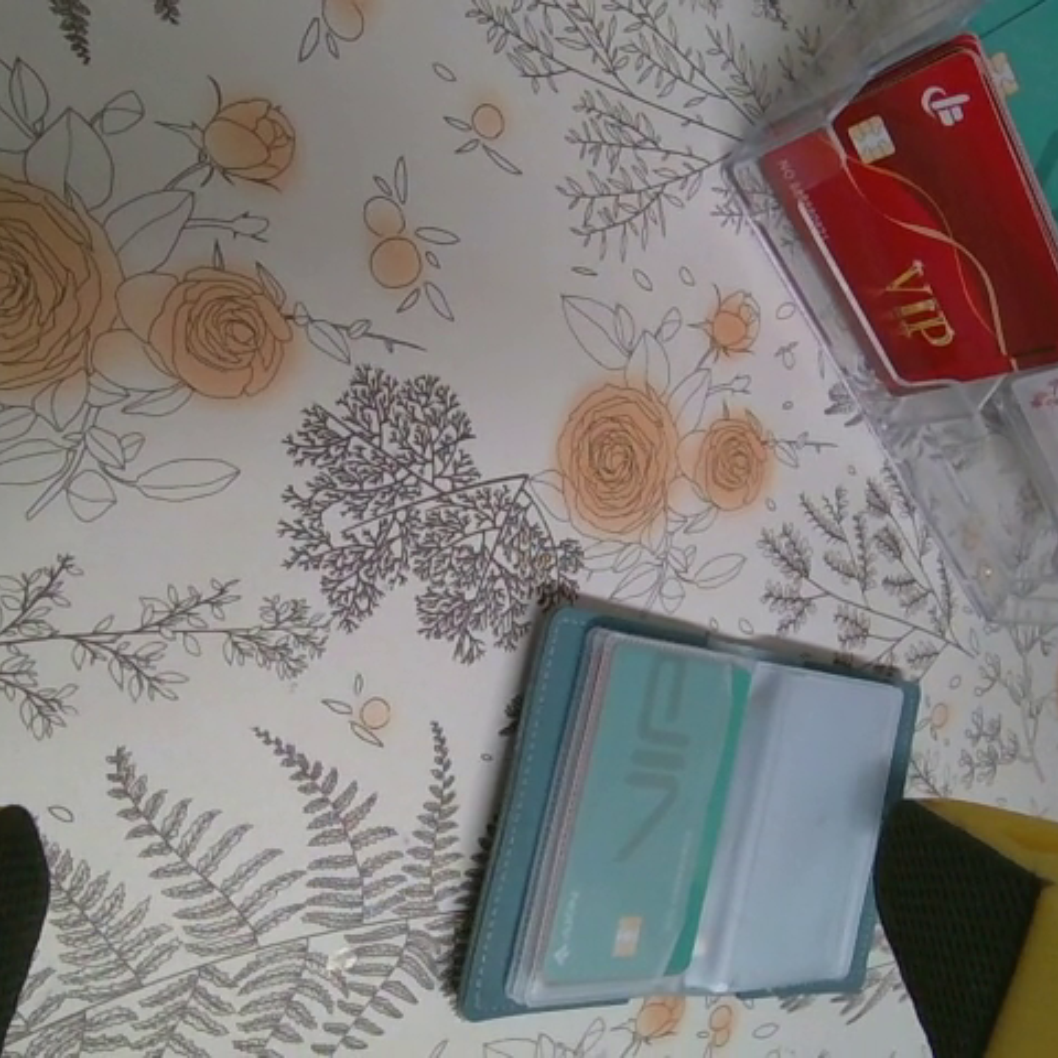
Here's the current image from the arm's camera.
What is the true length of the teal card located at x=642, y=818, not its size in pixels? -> 90 mm.
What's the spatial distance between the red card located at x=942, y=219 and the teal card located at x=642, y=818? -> 177 mm.
